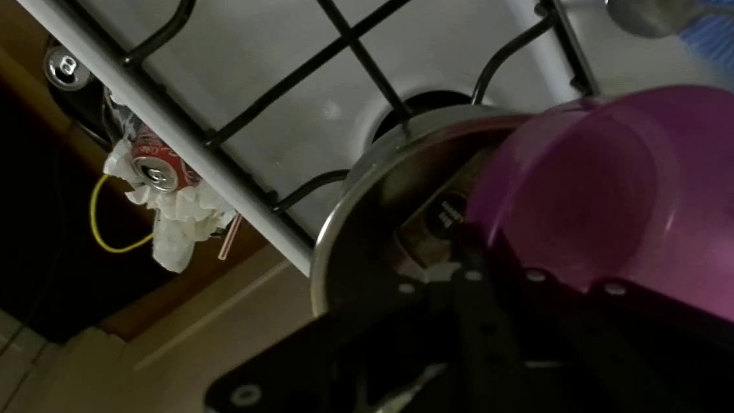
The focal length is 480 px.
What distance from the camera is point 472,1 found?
30.5 cm

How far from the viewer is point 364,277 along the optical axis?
0.276 metres

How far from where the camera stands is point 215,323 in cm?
140.4

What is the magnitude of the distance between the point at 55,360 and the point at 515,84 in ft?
5.581

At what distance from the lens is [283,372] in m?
0.091

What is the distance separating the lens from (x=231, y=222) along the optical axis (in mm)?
622

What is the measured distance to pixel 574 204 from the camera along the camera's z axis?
0.196 m

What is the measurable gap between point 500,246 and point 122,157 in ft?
1.701

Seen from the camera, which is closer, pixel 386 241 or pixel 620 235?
pixel 620 235

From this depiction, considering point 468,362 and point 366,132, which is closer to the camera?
point 468,362

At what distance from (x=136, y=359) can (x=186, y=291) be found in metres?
0.242

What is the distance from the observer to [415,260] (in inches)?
11.09

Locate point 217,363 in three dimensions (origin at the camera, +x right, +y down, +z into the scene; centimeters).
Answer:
(-38.2, 40.3, 124.7)

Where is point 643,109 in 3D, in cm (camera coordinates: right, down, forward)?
(10.2, -3.6, 17.2)

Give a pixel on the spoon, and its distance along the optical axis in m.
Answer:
(689,8), 0.283 m

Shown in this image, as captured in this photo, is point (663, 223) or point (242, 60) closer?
point (663, 223)

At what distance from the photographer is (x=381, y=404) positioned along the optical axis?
11.4 centimetres

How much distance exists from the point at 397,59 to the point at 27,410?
159.7 centimetres
